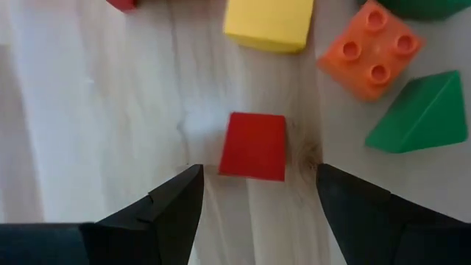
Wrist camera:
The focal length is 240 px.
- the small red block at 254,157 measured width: 2.9 cm
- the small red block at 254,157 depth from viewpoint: 11.1 cm
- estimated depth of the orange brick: 10.5 cm
